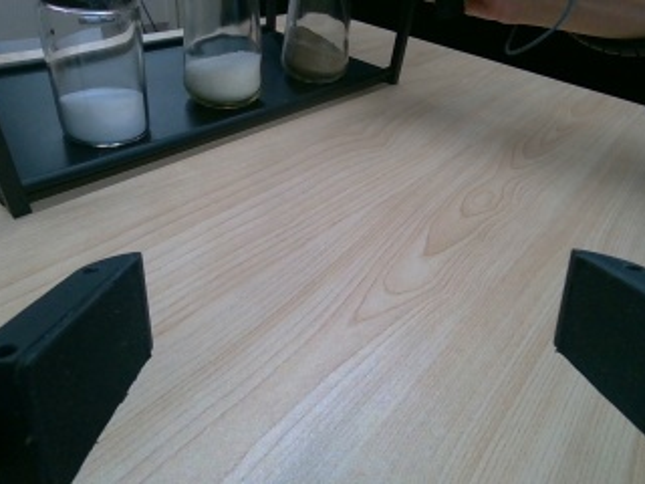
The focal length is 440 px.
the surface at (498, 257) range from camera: 29.0 cm
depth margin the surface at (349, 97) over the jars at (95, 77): 21.4 cm
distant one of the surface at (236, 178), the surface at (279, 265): the surface at (236, 178)
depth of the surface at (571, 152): 45.5 cm
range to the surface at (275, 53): 54.3 cm
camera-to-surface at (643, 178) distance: 42.3 cm
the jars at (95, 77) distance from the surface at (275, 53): 30.4 cm
